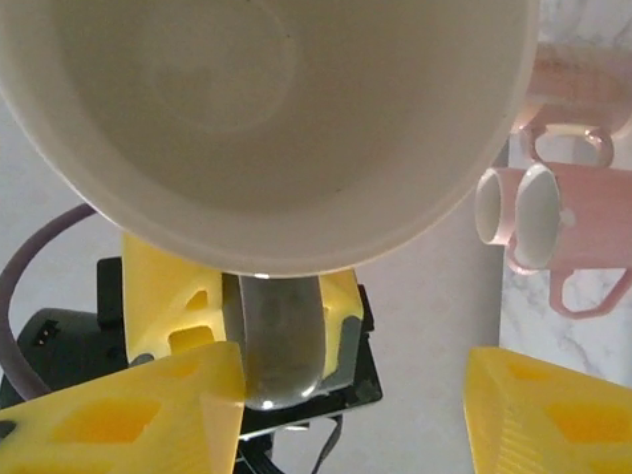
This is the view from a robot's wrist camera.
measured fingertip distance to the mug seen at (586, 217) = 32.5 cm.
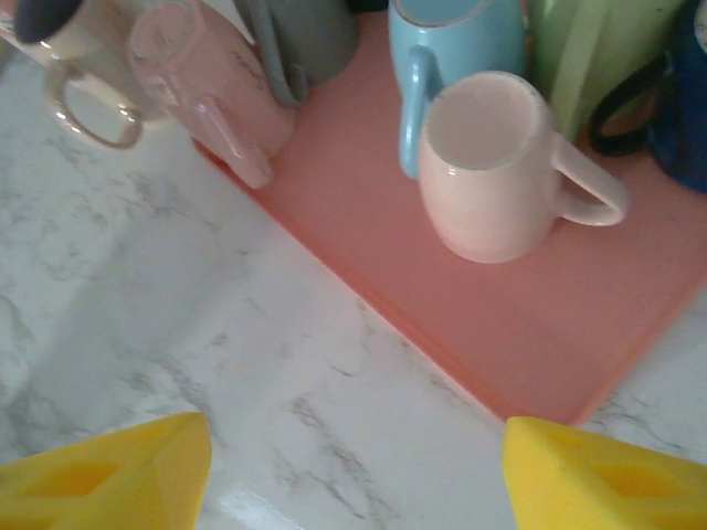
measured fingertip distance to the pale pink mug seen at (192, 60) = 26.3 cm.
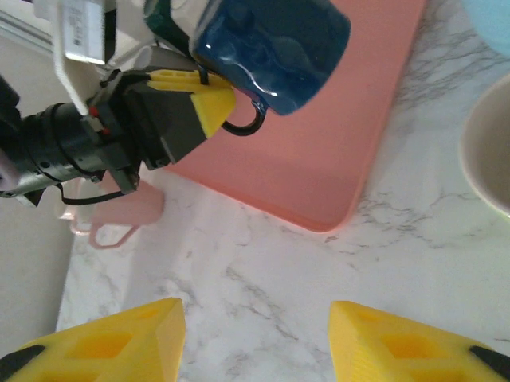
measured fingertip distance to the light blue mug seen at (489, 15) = 22.3 cm.
